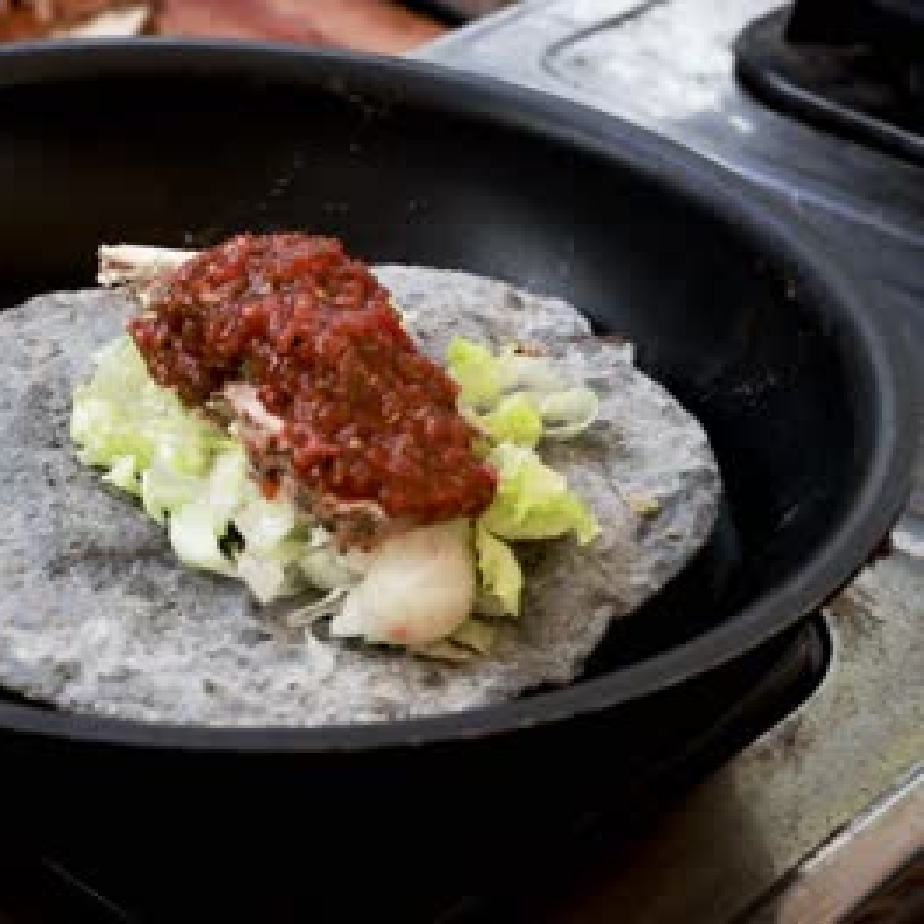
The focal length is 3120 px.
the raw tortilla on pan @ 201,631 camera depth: 62 centimetres
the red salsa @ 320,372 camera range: 61 centimetres
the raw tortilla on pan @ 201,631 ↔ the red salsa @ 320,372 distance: 6 centimetres
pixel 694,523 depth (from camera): 64 centimetres
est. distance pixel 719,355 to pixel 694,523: 6 centimetres
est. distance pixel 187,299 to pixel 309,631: 8 centimetres
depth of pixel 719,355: 69 centimetres
